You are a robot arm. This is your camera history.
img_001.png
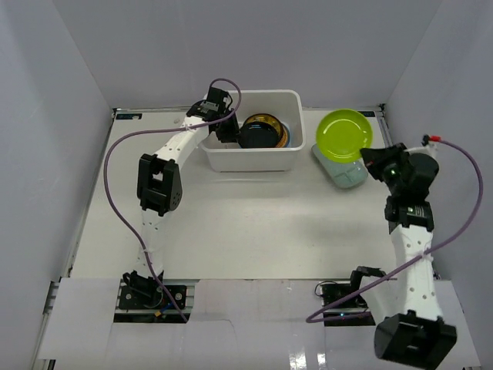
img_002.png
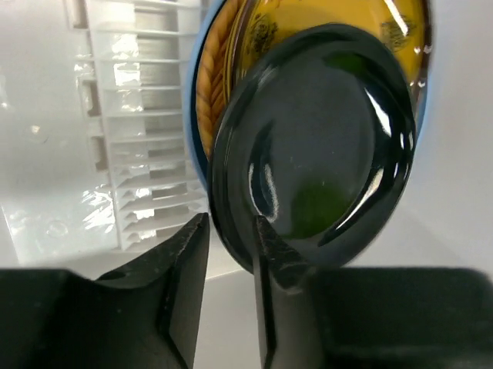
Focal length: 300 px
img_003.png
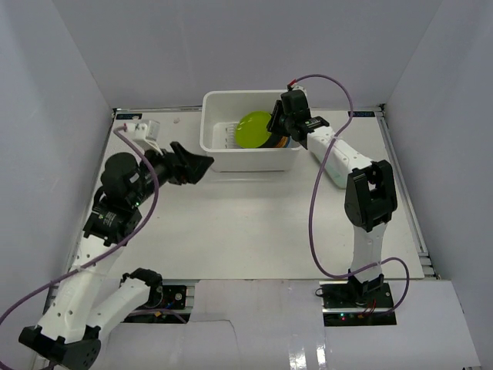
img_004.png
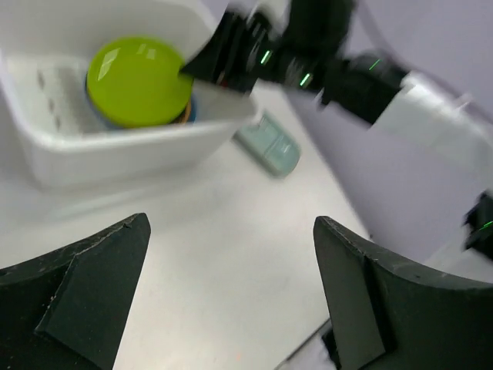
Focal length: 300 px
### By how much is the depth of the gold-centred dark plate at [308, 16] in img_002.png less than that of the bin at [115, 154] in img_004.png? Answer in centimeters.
21.1 centimetres.

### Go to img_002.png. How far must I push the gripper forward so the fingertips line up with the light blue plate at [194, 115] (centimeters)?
~5.7 centimetres.

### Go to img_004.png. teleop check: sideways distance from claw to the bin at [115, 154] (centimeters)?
Left: 15.3 centimetres.

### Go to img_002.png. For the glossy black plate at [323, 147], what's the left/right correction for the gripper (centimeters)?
Right: 5.6 centimetres.

